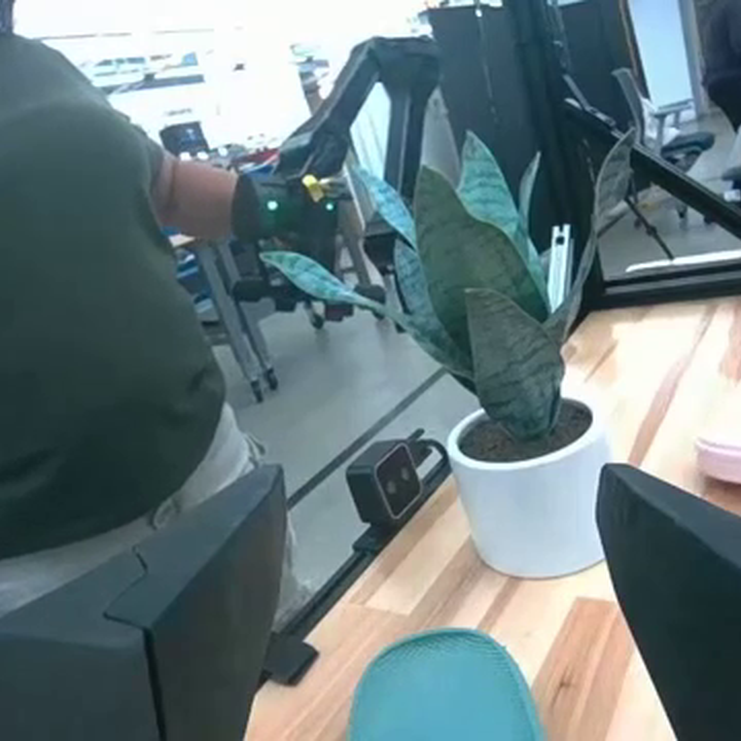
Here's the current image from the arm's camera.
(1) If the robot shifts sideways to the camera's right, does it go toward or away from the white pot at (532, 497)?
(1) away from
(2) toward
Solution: (2)
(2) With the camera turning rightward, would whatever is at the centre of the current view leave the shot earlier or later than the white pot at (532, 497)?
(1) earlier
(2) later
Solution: (1)
